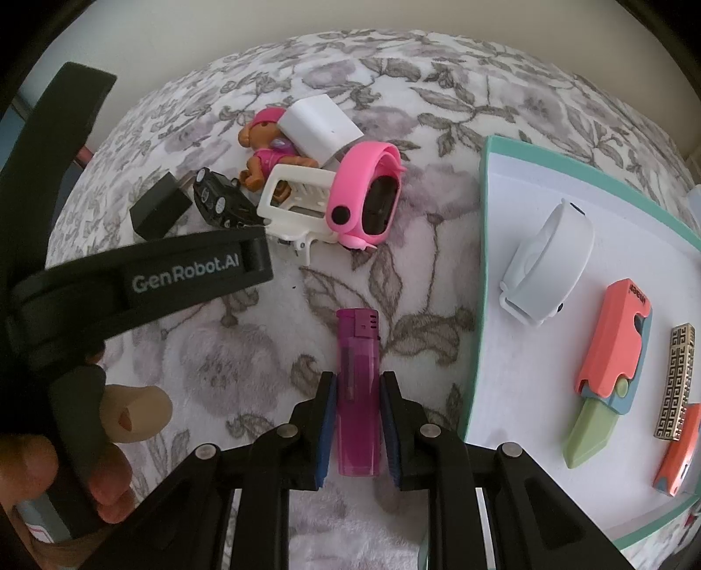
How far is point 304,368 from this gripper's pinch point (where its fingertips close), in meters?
0.028

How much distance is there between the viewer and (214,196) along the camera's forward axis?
13.8cm

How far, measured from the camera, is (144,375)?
0.491ft

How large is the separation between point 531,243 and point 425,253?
0.195ft

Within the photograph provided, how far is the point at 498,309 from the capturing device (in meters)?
0.121

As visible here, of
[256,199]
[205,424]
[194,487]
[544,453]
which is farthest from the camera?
[256,199]

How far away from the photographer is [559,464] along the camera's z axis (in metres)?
0.093

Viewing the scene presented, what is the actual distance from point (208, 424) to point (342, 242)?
12.9cm

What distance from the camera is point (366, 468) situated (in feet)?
0.359

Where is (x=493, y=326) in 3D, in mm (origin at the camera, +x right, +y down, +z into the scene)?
(67, 9, 119)

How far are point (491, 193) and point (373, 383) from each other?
12.7cm

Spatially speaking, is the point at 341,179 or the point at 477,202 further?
the point at 477,202

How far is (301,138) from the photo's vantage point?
134 millimetres

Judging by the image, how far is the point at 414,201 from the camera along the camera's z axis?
147 mm

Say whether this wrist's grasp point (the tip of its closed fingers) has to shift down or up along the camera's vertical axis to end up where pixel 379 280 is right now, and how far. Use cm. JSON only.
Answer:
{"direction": "up", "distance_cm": 5.1}

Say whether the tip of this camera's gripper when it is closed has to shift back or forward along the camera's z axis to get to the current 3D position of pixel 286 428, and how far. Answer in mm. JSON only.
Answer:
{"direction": "back", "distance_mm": 51}

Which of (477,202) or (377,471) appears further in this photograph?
(477,202)

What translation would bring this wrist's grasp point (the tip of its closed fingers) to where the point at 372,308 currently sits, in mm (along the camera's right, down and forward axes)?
(8, -37, 6)

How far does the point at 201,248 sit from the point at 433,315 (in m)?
0.105

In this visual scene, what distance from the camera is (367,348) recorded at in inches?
4.78

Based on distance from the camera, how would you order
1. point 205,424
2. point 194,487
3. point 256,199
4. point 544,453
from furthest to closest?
point 256,199
point 205,424
point 544,453
point 194,487

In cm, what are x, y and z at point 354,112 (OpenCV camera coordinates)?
(-0.1, -15.9, 17.7)

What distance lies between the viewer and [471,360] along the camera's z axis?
0.384ft

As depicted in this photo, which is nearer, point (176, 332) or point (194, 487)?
point (194, 487)

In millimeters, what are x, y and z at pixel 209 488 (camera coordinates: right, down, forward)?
(-38, 46, 51)

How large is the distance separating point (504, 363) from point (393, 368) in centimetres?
5.5
